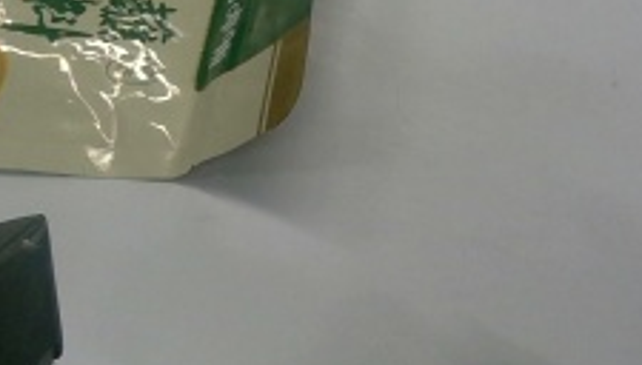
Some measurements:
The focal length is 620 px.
Query: Give the 3D distance separating the point at (32, 195) and the point at (209, 317). Measure in cm. Round it. Just the number.
Result: 7
Query: Please tell me the depth of the point at (520, 323) as seen from the camera. Measure in cm. Round it. Just the number.
Result: 14
Query: Depth comparison between the point at (32, 195) and the point at (209, 317): which is farther?
Result: point at (32, 195)
Query: How much distance separates the camera from the point at (118, 266) in cm? Round it. Just the number.
Result: 16
Query: What's the distance from my viewpoint to the point at (241, 266) in cm? Round it. Just the number.
Result: 15
Query: I want to know how far the point at (369, 232) is from the camera. Measure in cm. Round it. Just the number.
Result: 15
Query: Along the viewing direction, how far away is the point at (1, 346) in cm? Round it. Just the number.
Result: 7
Query: Let me check the distance from the point at (1, 346) to the point at (369, 232). Measure in cm. Round it. Just the number.
Result: 9
